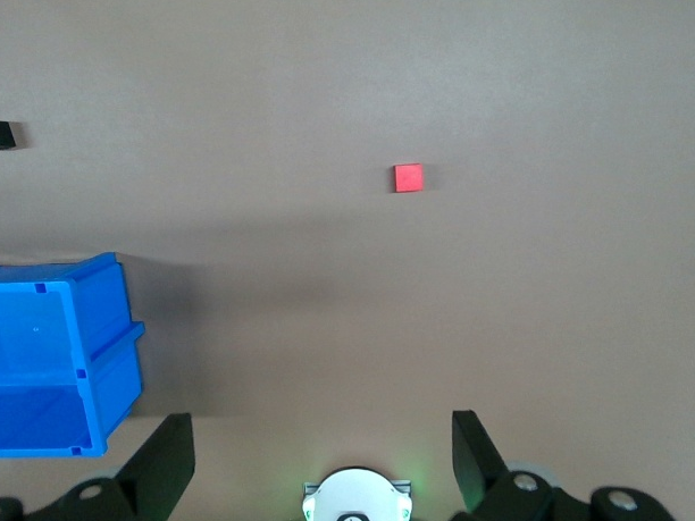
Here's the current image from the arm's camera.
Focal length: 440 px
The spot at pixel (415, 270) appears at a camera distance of 0.660 m.
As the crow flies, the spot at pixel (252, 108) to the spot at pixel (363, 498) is 0.619 m.
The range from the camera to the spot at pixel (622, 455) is 0.720 m.
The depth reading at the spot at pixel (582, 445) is 0.720 m.
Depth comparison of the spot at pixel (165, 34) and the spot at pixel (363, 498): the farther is the spot at pixel (363, 498).
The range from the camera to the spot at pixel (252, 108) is 0.613 m.
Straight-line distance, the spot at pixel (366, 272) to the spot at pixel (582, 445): 0.465 m.
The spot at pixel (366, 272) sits 0.665 m from the camera.
